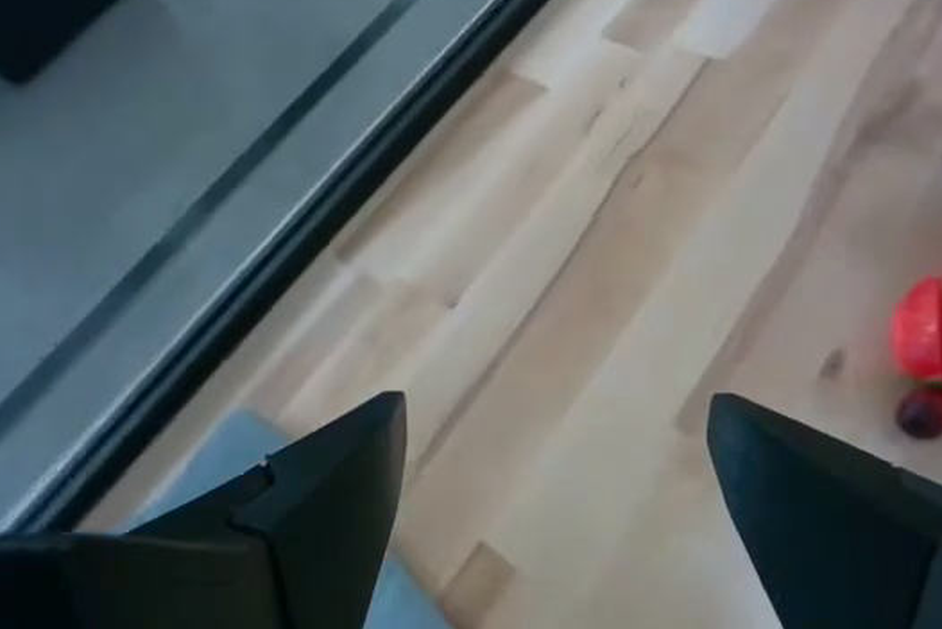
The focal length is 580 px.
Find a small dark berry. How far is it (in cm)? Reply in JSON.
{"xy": [924, 414], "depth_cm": 24.2}
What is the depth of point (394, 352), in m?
0.325
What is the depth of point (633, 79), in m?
0.376
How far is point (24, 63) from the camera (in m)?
2.176
